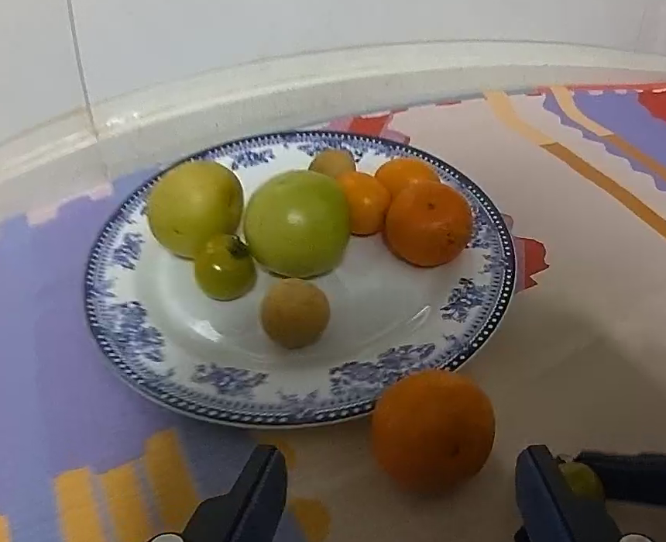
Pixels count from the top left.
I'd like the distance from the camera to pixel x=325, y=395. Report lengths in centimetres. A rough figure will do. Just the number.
17
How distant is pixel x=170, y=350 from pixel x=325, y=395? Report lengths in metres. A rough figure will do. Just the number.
0.07
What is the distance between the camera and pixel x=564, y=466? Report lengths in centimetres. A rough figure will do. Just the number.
14
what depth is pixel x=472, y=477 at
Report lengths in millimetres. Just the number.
152
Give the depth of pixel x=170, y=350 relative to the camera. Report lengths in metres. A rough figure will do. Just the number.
0.19
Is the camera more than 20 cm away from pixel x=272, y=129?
yes
